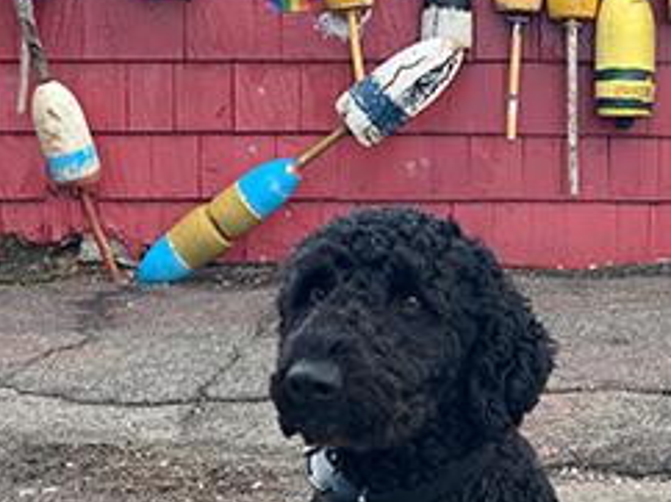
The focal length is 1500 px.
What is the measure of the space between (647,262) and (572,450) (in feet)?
10.7

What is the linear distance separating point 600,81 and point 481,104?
2.04 feet

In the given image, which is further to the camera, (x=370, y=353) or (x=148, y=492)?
(x=148, y=492)

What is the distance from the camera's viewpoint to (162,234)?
7801mm

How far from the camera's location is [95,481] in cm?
445

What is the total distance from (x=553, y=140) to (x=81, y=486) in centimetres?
394

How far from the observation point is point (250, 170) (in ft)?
25.1

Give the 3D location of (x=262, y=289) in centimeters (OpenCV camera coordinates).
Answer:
(-35, 19, 713)

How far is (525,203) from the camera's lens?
7.68 metres

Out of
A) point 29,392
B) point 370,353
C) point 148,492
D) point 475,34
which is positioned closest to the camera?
point 370,353

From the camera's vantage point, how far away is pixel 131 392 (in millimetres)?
5364

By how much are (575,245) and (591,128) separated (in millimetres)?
600

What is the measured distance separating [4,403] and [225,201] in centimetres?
232

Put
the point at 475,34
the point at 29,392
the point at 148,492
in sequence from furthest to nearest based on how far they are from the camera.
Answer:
1. the point at 475,34
2. the point at 29,392
3. the point at 148,492

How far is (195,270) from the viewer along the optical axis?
24.8 feet

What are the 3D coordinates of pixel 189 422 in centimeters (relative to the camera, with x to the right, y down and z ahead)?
(-49, 57, 502)

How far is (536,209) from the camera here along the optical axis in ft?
25.2

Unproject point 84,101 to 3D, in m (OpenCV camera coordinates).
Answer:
(-1.27, -0.76, 7.73)

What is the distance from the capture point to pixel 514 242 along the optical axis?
25.3ft

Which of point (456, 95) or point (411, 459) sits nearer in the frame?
point (411, 459)

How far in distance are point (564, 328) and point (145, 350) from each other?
168 cm

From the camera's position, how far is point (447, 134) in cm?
764

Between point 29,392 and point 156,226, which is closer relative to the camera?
point 29,392
